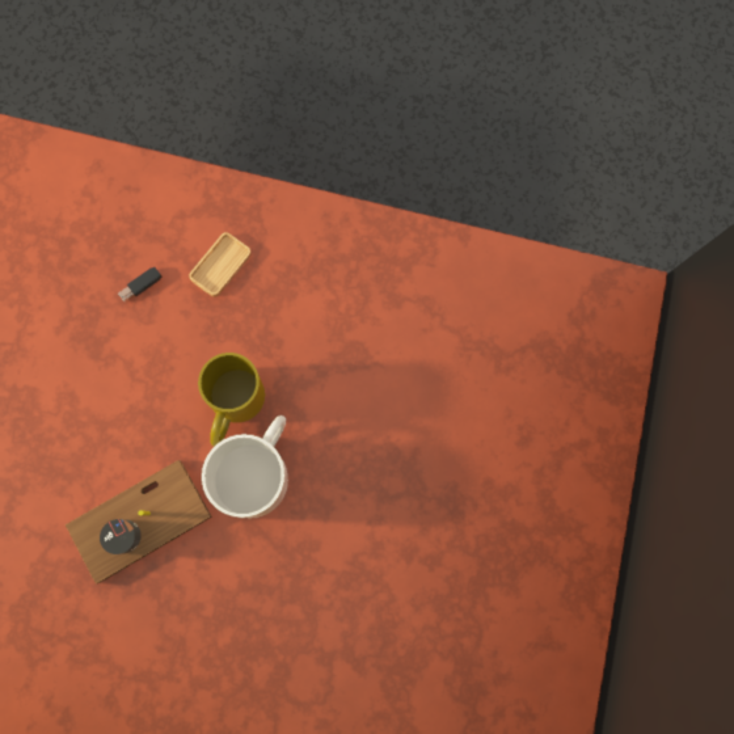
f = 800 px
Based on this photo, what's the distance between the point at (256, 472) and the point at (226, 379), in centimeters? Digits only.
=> 11.9
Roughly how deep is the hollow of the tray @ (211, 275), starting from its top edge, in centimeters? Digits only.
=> 0.8
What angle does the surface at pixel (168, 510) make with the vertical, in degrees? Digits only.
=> 90
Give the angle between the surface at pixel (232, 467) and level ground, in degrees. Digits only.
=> 0
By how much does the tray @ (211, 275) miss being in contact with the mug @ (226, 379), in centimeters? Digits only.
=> 9.5
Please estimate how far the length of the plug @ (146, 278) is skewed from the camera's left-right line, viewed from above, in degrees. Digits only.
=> 38
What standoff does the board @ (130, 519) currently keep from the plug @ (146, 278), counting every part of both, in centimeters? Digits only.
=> 21.0
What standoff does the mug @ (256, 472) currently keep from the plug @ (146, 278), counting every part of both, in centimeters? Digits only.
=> 22.5
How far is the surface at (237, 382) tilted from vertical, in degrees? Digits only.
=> 90
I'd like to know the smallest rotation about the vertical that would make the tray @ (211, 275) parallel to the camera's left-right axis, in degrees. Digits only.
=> 54
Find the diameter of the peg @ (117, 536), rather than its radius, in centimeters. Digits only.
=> 3.8
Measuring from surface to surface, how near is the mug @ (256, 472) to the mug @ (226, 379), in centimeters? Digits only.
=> 0.5
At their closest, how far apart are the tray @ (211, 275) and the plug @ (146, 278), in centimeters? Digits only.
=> 3.4
